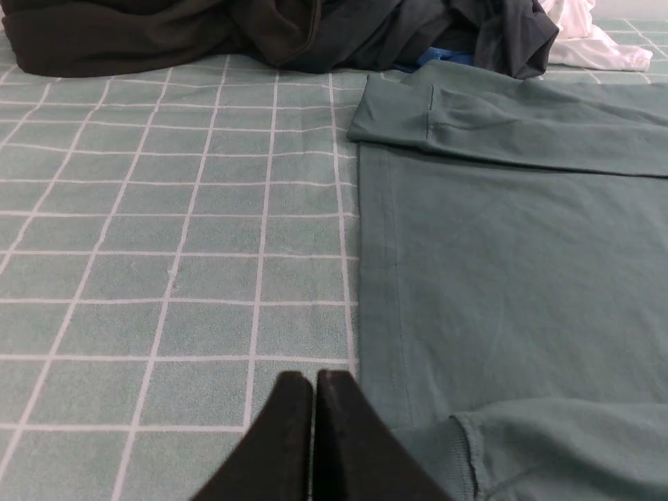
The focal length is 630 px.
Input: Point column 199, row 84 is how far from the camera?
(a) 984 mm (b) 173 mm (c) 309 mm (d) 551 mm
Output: (d)
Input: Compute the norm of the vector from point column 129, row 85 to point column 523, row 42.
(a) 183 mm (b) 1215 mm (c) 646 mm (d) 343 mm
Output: (d)
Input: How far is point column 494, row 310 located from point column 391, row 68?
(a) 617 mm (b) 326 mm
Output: (b)
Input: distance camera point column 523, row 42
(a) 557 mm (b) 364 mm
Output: (a)
